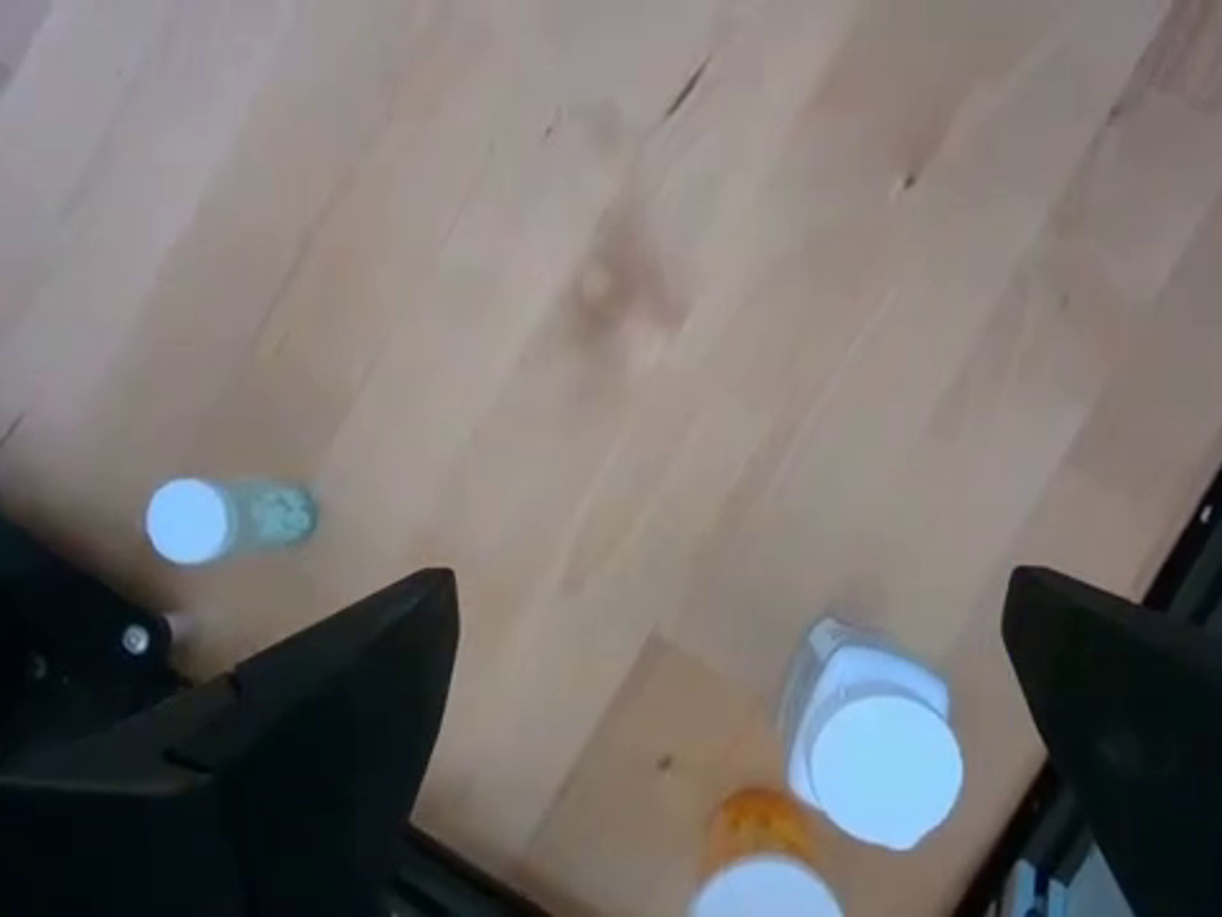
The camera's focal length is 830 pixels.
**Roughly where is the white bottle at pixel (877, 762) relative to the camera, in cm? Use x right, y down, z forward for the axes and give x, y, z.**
(5.9, 7.7, 21.4)

